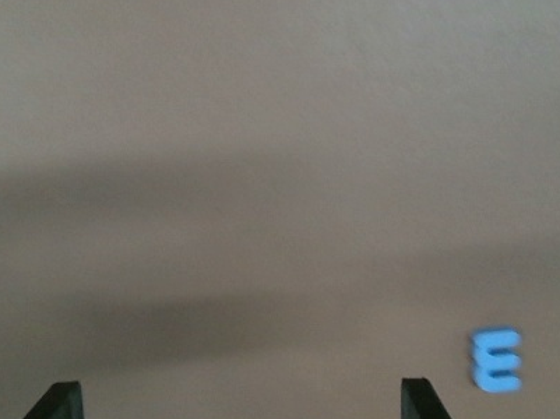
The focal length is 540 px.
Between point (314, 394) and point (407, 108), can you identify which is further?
point (314, 394)

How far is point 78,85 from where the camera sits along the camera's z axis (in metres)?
0.28

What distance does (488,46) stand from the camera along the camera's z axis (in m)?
0.28

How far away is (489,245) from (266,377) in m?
0.15

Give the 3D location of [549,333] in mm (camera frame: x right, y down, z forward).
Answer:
(155, 71, 311)

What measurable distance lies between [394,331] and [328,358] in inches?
1.60

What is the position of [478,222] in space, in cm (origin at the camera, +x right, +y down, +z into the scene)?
(10.9, 0.7, 29.7)

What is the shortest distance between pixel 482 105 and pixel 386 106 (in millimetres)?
51

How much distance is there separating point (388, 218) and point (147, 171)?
13.4 cm

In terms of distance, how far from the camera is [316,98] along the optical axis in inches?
11.13

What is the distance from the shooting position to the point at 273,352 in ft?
1.03

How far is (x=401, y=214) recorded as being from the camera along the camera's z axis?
296 mm

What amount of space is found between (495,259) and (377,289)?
0.221 ft

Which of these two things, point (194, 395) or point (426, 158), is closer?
point (426, 158)

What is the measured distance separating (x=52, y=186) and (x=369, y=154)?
0.566 ft

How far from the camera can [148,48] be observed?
27.7 centimetres

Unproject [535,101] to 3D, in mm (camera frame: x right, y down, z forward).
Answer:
(135, -57, 283)

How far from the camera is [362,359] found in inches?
12.37

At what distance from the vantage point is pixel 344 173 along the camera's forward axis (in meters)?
0.29

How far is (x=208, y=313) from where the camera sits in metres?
0.31
